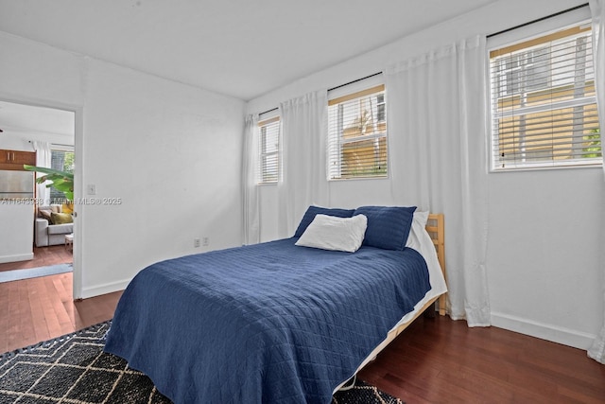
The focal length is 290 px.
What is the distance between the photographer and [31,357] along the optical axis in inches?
76.3

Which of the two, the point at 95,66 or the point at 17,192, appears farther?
the point at 17,192

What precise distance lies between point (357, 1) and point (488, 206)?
1957 millimetres

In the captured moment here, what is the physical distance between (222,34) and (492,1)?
90.7 inches

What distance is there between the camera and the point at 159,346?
1.52 meters

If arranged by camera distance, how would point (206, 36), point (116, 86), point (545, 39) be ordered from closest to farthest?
point (545, 39) < point (206, 36) < point (116, 86)

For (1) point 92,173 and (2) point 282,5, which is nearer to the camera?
(2) point 282,5

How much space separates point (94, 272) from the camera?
10.6 feet

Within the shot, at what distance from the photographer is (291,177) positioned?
3.92 meters

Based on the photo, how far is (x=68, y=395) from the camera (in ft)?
5.08

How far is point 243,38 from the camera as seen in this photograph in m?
2.84

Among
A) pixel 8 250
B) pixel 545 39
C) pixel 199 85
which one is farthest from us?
pixel 8 250

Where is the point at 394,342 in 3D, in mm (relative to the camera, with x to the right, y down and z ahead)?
(668, 1020, 2111)

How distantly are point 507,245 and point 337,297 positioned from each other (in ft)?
5.51

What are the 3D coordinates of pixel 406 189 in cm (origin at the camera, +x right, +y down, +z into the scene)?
(101, -12, 283)

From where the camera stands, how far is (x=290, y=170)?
394 cm

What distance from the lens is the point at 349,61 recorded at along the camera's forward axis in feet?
10.9

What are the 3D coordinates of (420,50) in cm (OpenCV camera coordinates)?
(111, -142, 274)

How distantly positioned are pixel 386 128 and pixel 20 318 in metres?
3.83

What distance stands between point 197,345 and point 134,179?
293 cm

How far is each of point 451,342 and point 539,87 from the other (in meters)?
2.01

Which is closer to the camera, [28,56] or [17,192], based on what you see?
[28,56]

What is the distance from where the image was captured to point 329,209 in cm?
310
